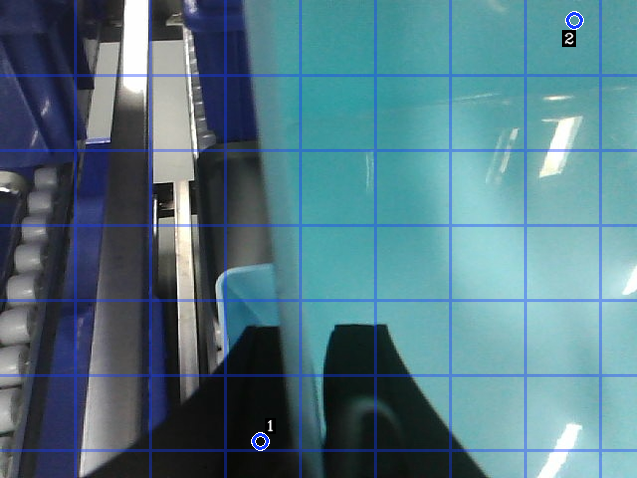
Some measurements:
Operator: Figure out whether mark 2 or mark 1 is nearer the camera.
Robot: mark 1
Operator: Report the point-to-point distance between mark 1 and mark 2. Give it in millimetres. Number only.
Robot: 234
